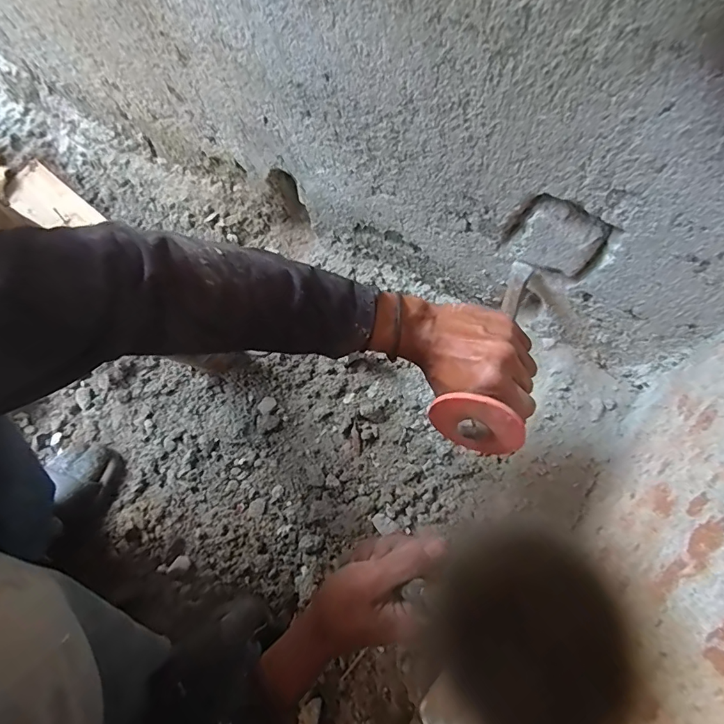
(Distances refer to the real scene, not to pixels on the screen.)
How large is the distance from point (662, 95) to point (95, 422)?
715mm

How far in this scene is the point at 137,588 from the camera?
522 mm

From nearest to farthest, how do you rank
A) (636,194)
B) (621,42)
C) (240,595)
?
1. (621,42)
2. (636,194)
3. (240,595)

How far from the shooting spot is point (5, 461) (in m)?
0.421

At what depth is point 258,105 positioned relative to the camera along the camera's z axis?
0.489 meters

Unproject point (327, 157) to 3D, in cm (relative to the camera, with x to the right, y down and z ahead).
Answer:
(-3.9, -23.3, 49.6)

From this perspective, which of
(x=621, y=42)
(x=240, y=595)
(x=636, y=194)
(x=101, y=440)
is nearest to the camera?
(x=621, y=42)

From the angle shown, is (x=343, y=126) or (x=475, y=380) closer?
(x=475, y=380)

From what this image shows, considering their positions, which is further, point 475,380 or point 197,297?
point 475,380

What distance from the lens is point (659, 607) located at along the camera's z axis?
0.885 feet

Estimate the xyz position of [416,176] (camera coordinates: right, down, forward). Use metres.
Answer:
(0.055, -0.190, 0.445)

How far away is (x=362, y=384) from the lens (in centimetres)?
61.3

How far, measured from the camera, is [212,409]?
611mm

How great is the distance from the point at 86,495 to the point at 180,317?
411 mm

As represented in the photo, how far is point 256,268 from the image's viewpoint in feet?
0.980

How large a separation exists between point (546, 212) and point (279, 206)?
0.401m

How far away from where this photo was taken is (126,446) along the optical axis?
1.983 feet

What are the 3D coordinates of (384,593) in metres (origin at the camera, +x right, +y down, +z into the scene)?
(0.016, 0.165, 0.309)

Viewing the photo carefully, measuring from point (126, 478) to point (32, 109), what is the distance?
0.685m

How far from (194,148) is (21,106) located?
1.392 feet

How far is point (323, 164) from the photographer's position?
20.07 inches

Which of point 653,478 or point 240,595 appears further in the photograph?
point 240,595

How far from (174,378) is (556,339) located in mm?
521
